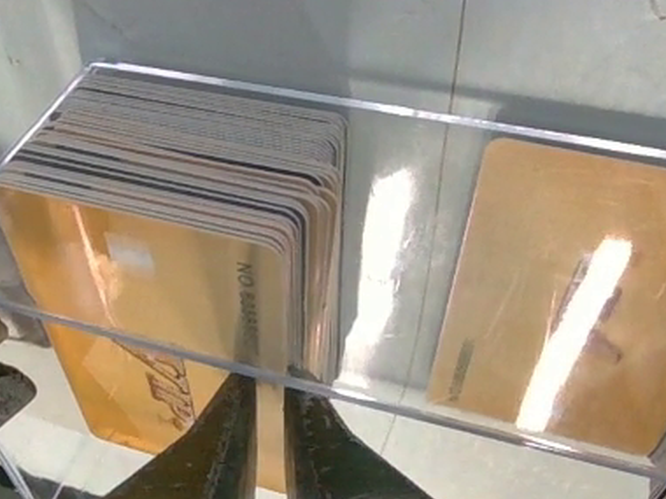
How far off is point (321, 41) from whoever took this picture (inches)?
5.3 in
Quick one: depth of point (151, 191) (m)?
0.122 m
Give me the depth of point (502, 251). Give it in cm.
15.2 cm
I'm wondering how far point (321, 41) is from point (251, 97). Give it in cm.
1.7 cm
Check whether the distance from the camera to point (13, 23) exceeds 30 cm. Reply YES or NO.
NO
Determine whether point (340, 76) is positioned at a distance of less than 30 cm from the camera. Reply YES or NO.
YES
